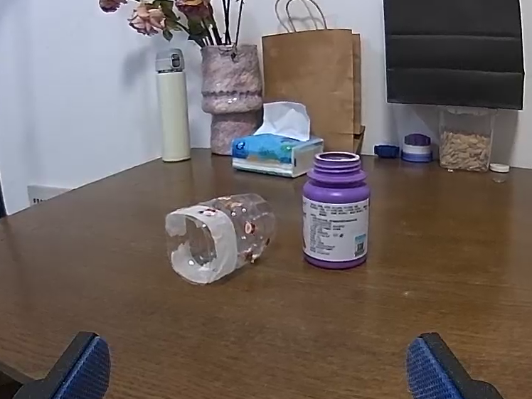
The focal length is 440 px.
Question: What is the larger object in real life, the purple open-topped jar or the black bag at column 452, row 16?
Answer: the black bag

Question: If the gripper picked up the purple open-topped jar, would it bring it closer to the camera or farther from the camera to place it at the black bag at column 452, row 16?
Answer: farther

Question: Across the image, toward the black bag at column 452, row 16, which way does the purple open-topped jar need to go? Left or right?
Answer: right

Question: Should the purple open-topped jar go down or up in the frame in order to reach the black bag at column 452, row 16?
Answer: up

